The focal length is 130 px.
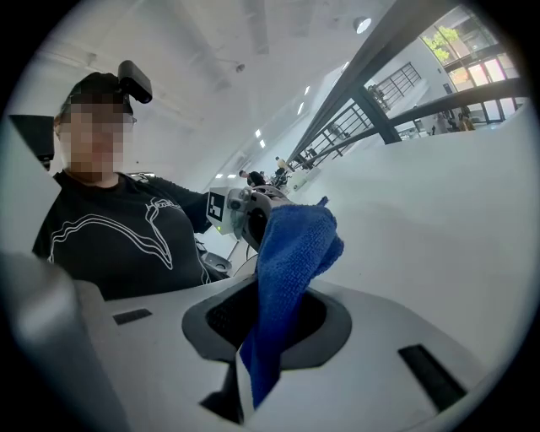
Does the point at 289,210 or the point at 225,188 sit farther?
the point at 225,188

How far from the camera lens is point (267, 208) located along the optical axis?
7.37 inches

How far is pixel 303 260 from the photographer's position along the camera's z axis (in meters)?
0.083

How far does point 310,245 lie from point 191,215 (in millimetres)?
421

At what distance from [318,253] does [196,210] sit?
41.8 centimetres

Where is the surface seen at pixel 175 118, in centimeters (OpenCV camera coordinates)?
(-224.1, -223.3, 216.0)

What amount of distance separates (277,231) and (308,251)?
28 mm

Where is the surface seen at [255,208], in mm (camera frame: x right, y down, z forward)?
(-25, -8, 208)

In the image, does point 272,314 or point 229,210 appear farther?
point 229,210

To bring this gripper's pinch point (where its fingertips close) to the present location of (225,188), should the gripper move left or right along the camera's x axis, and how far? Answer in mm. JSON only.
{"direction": "left", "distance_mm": 75}

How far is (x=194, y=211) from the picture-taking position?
0.390 metres

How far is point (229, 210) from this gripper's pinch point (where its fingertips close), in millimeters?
155

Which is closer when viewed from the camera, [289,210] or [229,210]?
[289,210]

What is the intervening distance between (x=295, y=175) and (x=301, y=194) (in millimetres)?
233

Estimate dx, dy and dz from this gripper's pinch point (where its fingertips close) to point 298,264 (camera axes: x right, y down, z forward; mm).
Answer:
(26, -18, -25)

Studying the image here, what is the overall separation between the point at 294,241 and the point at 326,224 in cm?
2.8

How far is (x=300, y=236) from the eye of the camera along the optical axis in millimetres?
90

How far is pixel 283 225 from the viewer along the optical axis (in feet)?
0.319

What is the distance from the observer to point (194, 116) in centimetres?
251.8

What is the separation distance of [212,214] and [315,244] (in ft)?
0.743

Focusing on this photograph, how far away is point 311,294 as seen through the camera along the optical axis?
81mm

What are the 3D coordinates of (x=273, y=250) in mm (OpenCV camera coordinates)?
(2, 28, 94)

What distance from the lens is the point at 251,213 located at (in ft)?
0.714

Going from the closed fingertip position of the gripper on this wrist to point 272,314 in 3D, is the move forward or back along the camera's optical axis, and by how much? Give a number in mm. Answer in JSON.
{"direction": "back", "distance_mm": 29}

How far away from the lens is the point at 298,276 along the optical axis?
80 mm
